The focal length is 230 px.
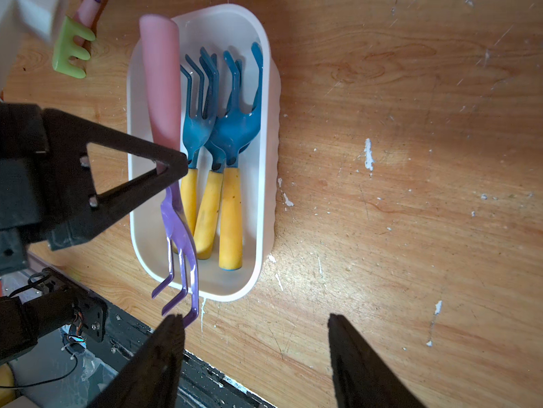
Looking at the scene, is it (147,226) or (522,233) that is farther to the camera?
(147,226)

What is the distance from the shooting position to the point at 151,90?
15.3cm

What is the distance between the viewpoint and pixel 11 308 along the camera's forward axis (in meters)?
0.333

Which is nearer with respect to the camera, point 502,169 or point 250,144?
point 502,169

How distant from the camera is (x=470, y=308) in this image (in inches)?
8.06

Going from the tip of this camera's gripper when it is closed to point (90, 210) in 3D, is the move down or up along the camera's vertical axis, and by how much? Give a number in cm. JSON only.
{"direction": "up", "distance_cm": 4.5}

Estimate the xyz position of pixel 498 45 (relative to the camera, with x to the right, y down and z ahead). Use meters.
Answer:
(0.172, -0.112, 0.180)

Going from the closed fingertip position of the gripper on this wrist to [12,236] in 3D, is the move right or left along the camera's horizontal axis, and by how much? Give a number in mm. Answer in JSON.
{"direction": "left", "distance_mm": 116}

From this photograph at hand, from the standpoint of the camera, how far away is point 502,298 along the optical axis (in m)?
0.197

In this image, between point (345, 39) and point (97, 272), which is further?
point (97, 272)

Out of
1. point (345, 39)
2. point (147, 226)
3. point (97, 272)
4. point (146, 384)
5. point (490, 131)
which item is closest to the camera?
point (146, 384)

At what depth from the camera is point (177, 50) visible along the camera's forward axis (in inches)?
6.11

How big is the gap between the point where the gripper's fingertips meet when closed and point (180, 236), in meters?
0.112

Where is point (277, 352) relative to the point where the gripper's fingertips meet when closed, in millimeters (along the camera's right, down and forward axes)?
(10, 117, 182)

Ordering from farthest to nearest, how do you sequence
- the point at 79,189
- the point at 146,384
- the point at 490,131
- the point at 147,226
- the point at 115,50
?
1. the point at 115,50
2. the point at 147,226
3. the point at 490,131
4. the point at 79,189
5. the point at 146,384

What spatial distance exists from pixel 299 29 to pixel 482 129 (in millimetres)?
181

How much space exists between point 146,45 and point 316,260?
8.93 inches

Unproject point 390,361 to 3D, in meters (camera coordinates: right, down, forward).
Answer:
(0.116, 0.144, 0.233)

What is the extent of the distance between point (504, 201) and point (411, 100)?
10.3 cm

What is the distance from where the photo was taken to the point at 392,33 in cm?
20.2

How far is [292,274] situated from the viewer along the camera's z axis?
260 mm

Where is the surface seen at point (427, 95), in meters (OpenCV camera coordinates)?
(0.131, -0.086, 0.199)

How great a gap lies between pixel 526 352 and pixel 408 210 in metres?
0.133

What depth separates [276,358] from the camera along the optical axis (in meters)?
0.280

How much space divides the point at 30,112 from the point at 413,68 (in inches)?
10.55

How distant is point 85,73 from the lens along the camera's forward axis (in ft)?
1.156

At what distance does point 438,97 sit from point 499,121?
0.148 feet
